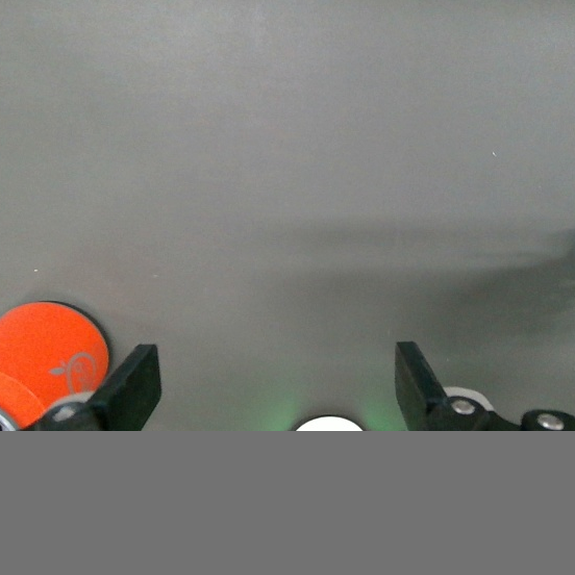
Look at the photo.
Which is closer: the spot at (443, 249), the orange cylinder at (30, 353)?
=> the orange cylinder at (30, 353)
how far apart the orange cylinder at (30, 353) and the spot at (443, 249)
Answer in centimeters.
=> 60.0 cm
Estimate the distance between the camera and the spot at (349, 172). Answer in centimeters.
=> 59.4 cm
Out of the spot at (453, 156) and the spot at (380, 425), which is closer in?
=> the spot at (453, 156)
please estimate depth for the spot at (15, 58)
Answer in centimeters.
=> 56.1 cm
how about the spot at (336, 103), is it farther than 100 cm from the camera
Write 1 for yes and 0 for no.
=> 0
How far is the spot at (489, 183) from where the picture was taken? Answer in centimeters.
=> 59.6 cm
